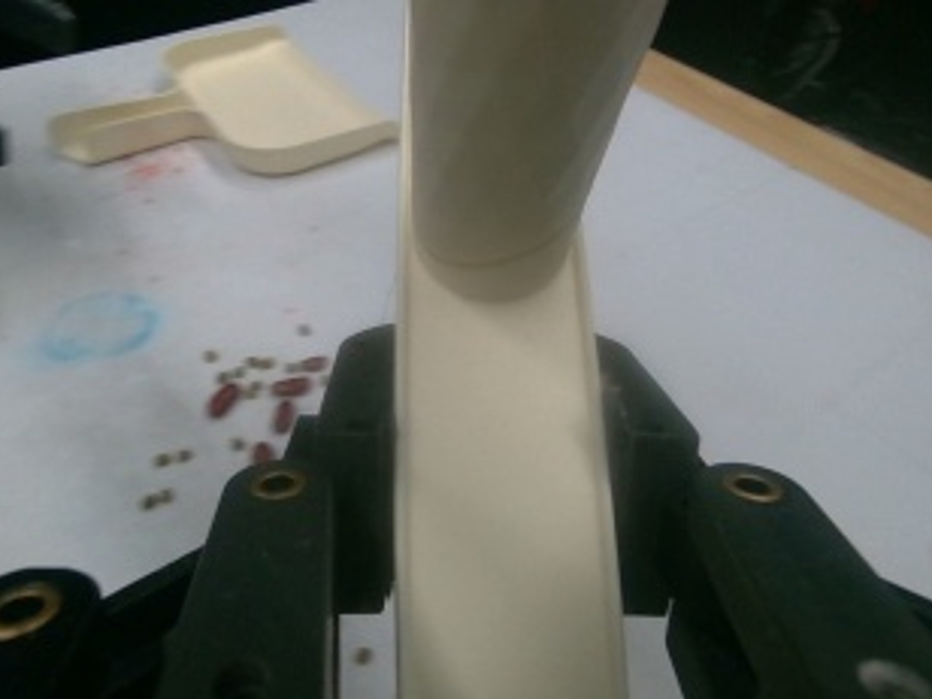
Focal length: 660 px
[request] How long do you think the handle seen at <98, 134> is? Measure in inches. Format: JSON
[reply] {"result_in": 3.3}
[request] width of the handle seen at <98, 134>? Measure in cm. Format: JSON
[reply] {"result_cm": 3.0}
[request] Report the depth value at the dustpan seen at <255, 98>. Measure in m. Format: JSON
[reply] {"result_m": 0.445}
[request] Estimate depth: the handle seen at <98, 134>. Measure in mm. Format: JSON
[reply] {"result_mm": 378}
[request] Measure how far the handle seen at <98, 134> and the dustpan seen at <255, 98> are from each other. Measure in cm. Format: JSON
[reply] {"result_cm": 11.0}
